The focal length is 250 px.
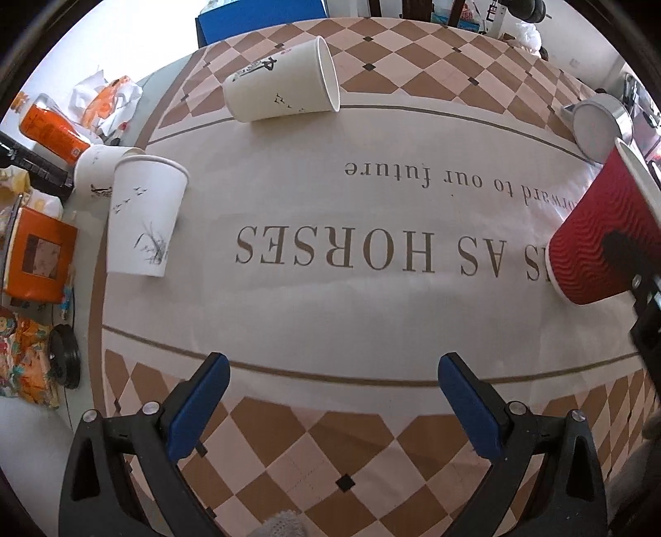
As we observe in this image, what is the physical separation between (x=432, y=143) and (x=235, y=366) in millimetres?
236

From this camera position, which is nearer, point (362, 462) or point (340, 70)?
point (362, 462)

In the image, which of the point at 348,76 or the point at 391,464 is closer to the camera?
the point at 391,464

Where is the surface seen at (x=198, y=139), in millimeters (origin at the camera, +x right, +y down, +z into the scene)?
(-143, -149, 212)

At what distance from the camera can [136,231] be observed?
14.2 cm

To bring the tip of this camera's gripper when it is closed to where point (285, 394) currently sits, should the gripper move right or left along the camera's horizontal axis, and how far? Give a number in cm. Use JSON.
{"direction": "left", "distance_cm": 3.2}

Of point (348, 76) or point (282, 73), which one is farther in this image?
point (348, 76)

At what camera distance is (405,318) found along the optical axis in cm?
16.0

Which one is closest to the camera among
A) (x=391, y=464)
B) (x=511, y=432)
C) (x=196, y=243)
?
(x=511, y=432)

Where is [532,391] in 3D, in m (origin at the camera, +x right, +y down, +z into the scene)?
(0.156, 0.087, 0.137)

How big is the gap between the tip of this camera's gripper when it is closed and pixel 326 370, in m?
0.04

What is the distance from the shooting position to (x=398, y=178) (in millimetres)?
177

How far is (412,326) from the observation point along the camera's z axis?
15.8cm

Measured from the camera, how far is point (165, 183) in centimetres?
15.4

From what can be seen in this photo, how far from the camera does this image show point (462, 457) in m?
0.14

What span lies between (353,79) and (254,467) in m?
0.37

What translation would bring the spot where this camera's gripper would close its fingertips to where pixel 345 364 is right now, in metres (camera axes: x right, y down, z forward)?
(0.009, 0.020, 0.029)

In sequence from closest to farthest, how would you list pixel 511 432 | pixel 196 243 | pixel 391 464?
1. pixel 511 432
2. pixel 391 464
3. pixel 196 243

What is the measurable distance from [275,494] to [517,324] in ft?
0.75

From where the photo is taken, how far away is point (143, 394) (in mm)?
172

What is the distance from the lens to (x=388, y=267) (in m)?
0.17

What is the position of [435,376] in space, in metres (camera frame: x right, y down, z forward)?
(0.069, 0.064, 0.151)

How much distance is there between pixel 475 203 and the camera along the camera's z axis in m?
0.17

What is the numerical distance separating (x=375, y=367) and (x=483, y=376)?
0.08 metres

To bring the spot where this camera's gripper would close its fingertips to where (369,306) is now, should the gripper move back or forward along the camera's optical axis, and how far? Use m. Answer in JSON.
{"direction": "forward", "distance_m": 0.034}

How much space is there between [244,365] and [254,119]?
0.21 metres

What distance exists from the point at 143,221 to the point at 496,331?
0.27 m
